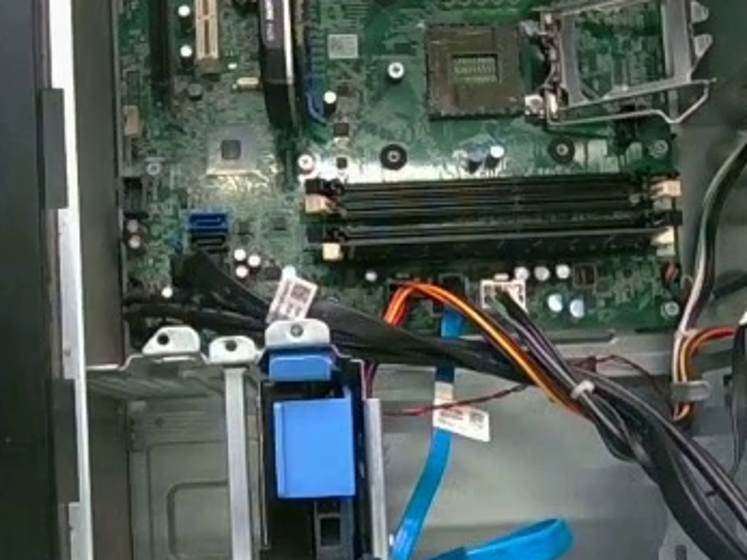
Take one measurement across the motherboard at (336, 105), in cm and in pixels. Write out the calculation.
Physical size: about 24.9 cm
Opposite edges: (119, 105), (694, 105)
Size in pixels = 694 - 119 = 575 px
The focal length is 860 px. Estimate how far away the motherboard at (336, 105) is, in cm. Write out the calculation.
Depth = focal length * physical size / size in pixels = 860 * 24.9 / 575 = 37.2 cm
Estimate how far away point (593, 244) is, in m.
0.361
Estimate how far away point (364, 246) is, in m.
0.356
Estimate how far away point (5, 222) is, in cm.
21.5
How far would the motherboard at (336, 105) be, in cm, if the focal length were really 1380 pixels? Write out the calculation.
Depth = focal length * physical size / size in pixels = 1380 * 24.9 / 575 = 59.8 cm
